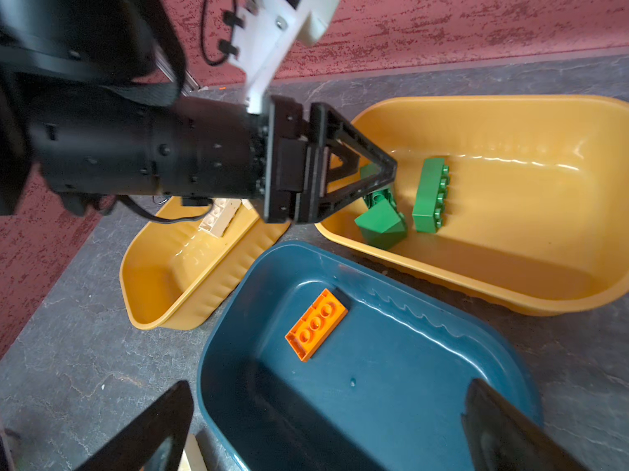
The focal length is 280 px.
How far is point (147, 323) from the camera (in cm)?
31.1
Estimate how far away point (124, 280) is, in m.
0.367
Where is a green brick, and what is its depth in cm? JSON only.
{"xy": [431, 193], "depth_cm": 26.6}
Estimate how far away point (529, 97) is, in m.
0.230
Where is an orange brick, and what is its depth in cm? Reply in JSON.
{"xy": [321, 318], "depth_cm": 28.5}
